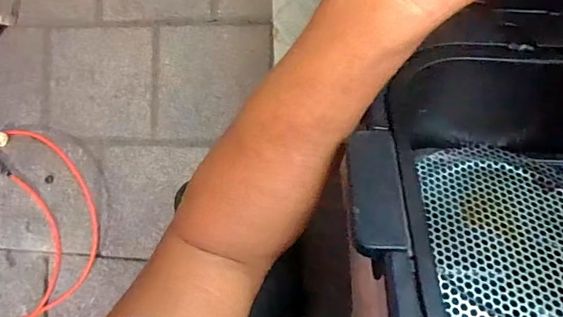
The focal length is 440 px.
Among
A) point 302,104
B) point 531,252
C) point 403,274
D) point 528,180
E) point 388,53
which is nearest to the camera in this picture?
point 403,274

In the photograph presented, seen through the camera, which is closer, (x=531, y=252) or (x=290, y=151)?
(x=290, y=151)

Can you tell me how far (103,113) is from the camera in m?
0.918

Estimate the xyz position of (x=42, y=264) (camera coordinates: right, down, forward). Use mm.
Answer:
(-515, 226, 940)

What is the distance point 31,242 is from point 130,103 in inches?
14.77

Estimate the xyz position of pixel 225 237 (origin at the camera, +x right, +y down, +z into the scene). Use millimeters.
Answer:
(-38, 52, 298)

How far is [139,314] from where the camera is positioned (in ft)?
0.900

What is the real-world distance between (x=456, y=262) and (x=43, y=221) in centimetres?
90.1

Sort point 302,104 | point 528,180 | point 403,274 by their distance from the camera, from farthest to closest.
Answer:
point 528,180 → point 302,104 → point 403,274

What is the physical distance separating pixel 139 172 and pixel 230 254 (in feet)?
2.226

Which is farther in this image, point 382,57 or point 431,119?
point 431,119

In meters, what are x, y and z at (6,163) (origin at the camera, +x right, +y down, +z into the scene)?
(-0.595, 0.011, 0.929)

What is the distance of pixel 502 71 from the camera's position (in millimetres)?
385

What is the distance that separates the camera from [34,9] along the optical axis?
920mm

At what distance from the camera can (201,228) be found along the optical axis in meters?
0.304

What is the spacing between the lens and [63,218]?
3.094 feet

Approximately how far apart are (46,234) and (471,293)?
0.905 m

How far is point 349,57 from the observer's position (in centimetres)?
24.2

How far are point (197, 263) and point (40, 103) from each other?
0.811 m

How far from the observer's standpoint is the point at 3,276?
942 mm

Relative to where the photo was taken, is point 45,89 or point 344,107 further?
point 45,89

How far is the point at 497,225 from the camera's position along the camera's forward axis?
0.343 meters

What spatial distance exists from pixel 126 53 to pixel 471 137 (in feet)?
2.410
